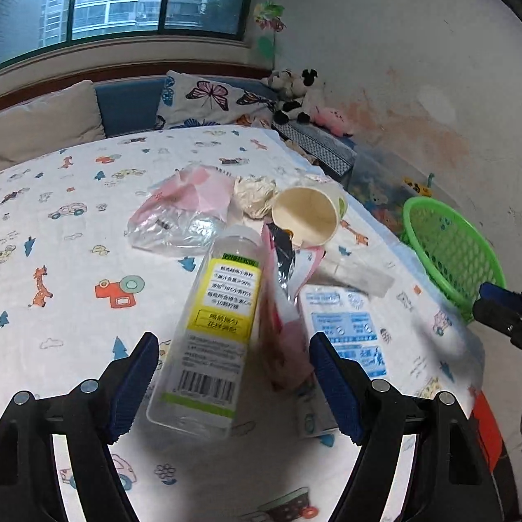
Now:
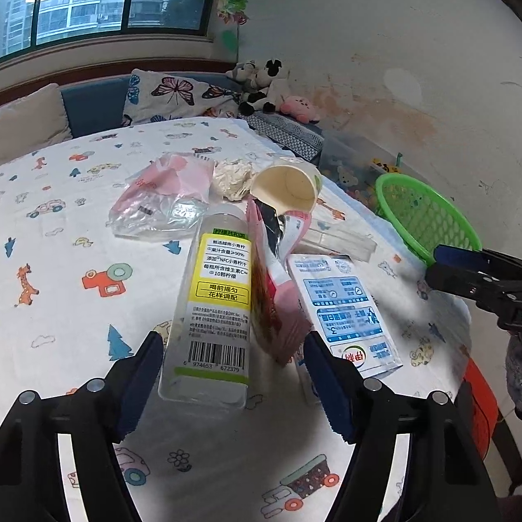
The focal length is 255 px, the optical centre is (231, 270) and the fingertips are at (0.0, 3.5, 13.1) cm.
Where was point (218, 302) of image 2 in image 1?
[216, 333]
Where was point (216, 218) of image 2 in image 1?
[229, 242]
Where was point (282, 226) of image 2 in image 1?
[294, 259]
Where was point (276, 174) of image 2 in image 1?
[298, 195]
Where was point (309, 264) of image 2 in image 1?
[320, 297]
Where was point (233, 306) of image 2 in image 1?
[230, 338]
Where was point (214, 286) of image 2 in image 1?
[215, 316]
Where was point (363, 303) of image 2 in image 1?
[371, 342]
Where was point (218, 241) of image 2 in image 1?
[226, 268]
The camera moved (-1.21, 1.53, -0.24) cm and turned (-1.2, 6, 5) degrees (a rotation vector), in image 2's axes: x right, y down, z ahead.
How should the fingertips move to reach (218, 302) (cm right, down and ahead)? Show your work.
Match in image 1: (216, 333)
Lens distortion: small
Corrected for the turn = (216, 333) rotated by (1.2, -6, -5) degrees = (194, 330)
Parallax in y = 330 - 302 = 28 px
Pixels from centre = 330 - 270 = 60 px
Depth = (focal length × move down - pixels from centre × move ahead) / parallax = (255 × 1.53 - 60 × (-0.24)) / 28 = (390.15 - (-14.4)) / 28 = 404.55 / 28 = 14.4 cm
Right of the camera = (x - centre x) × depth / focal length = (218 - 231) × 14.4 / 255 = -0.7 cm
Down from the camera = (y - centre y) × depth / focal length = (302 - 270) × 14.4 / 255 = 1.8 cm
From the fingertips = (right, down, depth) - fingertips = (-0.7, 1.8, 14.4) - (0.0, 3.5, 13.1) = (-0.7, -1.7, 1.3) cm
If I closed now, would that point be between the fingertips? no
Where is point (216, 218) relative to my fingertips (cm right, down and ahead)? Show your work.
Match in image 1: (229, 242)
Lens distortion: small
Corrected for the turn = (229, 242) rotated by (1.2, -6, -5) degrees = (199, 238)
Parallax in y = 238 - 218 = 20 px
Pixels from centre = 238 - 270 = -32 px
Depth = (focal length × move down - pixels from centre × move ahead) / parallax = (255 × 1.53 - (-32) × (-0.24)) / 20 = (390.15 - 7.68) / 20 = 382.47 / 20 = 19.1 cm
Right of the camera = (x - centre x) × depth / focal length = (216 - 231) × 19.1 / 255 = -1.1 cm
Down from the camera = (y - centre y) × depth / focal length = (218 - 270) × 19.1 / 255 = -3.9 cm
From the fingertips = (right, down, depth) - fingertips = (-1.1, -3.9, 19.1) - (0.0, 3.5, 13.1) = (-1.1, -7.4, 6.0) cm
If I closed now, would that point be between the fingertips? no
